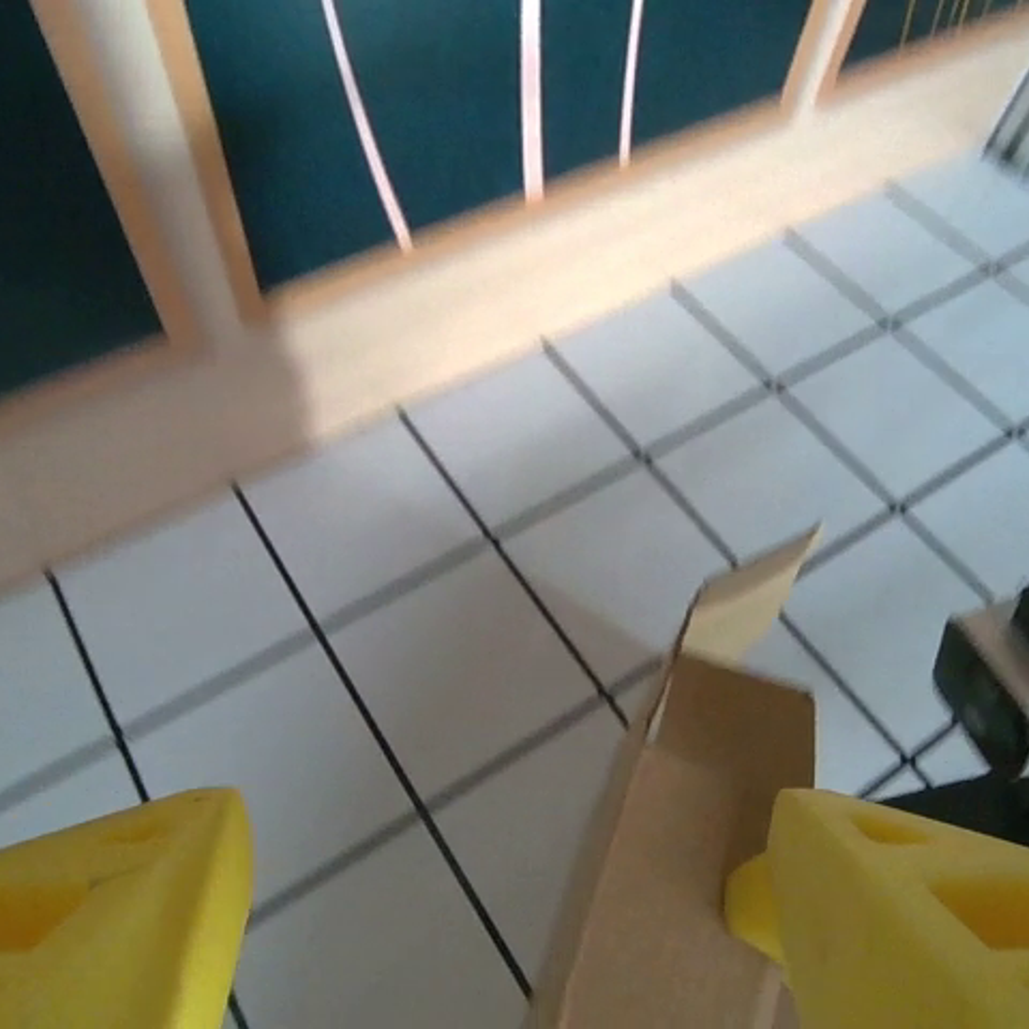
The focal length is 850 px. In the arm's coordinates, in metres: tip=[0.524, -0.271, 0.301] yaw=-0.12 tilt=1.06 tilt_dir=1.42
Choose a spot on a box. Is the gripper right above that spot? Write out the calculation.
Box: pixel (648, 955)
Where the gripper would land: (459, 1016)
Offset right in the image ≈ 0.043 m
Offset up in the image ≈ 0.003 m
Image right, in the arm's axes = (cos(yaw), sin(yaw)) = (cos(-0.12), sin(-0.12)) = (0.993, -0.120)
Image up, in the arm's axes = (-sin(yaw), cos(yaw)) = (0.120, 0.993)
Move = offset right * image right + offset up * image up = 0.043 * (0.993, -0.120) + 0.003 * (0.120, 0.993) = (0.043, -0.002) m
Target = tip + move = (0.524, -0.271) + (0.043, -0.002) = (0.567, -0.273) m
Distance to move = sqrt(0.043^2 + (-0.002)^2) = 0.043 m
Lined up (within 0.02 m)? 0.043 >= 0.02, so no
